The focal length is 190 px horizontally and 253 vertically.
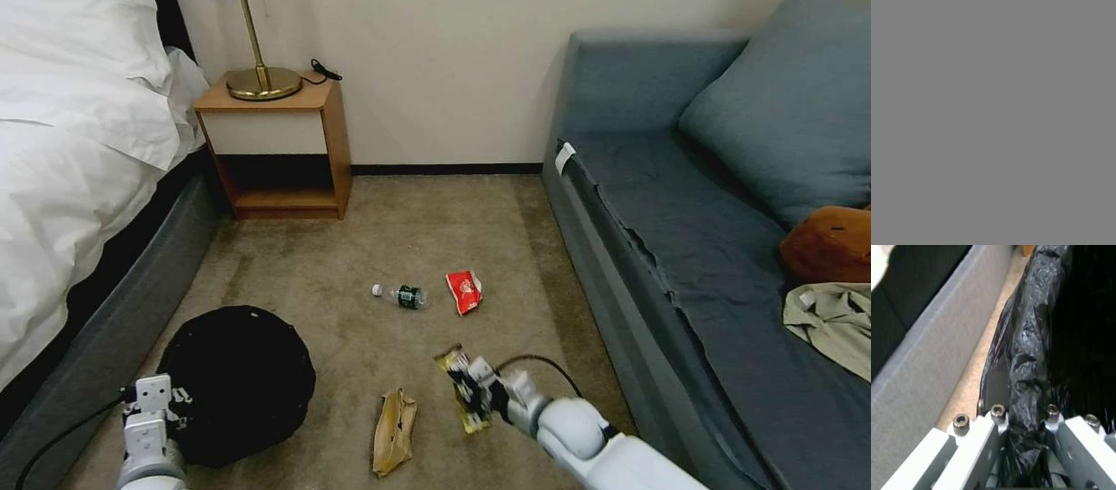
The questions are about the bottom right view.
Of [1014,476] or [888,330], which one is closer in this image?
[1014,476]

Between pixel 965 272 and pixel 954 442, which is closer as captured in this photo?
pixel 954 442

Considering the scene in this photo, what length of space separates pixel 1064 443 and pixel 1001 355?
61mm

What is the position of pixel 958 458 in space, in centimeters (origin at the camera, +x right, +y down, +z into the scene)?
(-1.3, 2.6, 7.2)

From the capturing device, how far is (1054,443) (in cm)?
9.7

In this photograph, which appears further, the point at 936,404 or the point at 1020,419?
the point at 936,404

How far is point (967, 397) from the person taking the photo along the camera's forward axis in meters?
0.535

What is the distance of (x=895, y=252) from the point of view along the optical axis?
398 mm

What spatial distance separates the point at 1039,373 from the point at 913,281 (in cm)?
44.2

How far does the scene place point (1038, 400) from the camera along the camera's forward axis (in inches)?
3.84

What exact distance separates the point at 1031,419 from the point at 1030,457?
1.4 centimetres

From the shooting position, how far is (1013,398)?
100 millimetres

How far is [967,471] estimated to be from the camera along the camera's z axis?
0.067m

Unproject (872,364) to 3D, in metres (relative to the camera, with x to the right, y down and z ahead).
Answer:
(-0.241, -0.005, 0.372)

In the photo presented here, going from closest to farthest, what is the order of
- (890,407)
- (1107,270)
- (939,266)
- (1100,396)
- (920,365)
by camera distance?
(1107,270) < (1100,396) < (890,407) < (920,365) < (939,266)

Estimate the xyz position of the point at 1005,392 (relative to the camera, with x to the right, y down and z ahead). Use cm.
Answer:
(0.7, 1.1, 10.8)

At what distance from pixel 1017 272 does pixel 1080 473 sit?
884 millimetres

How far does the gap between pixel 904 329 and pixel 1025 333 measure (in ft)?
1.330

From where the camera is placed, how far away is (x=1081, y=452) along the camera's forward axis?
7.5cm

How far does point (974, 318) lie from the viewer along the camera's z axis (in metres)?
0.626

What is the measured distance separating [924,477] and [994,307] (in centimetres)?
71.4

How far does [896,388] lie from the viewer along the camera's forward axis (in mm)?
397

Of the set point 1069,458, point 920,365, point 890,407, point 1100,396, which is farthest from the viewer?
point 920,365
